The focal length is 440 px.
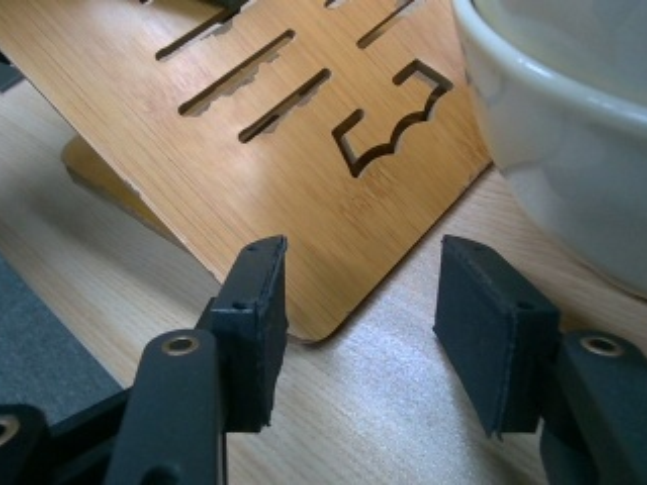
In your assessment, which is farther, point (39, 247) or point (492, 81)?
point (39, 247)

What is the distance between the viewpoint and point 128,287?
147 millimetres

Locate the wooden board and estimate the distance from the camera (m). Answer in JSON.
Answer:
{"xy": [302, 172], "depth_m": 0.119}

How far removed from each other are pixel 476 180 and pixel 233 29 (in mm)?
89

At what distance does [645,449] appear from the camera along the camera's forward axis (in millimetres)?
48

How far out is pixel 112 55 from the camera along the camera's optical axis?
12.0 cm

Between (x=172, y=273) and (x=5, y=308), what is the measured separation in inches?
47.64

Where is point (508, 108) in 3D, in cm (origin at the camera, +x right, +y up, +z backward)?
(3.1, 2.3, -7.3)

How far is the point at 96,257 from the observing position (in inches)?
6.31

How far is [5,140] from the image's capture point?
0.24 meters

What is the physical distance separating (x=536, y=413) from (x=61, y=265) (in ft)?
0.53

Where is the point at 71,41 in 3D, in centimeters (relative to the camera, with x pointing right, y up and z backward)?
(-6.7, 5.4, -11.6)

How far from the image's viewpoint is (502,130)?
0.267ft

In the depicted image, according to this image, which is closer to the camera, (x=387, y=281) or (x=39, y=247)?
(x=387, y=281)

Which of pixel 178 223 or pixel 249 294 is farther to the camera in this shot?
pixel 178 223

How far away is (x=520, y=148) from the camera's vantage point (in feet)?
0.26

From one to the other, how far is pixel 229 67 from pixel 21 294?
48.45 inches

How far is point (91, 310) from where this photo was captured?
14.6 centimetres
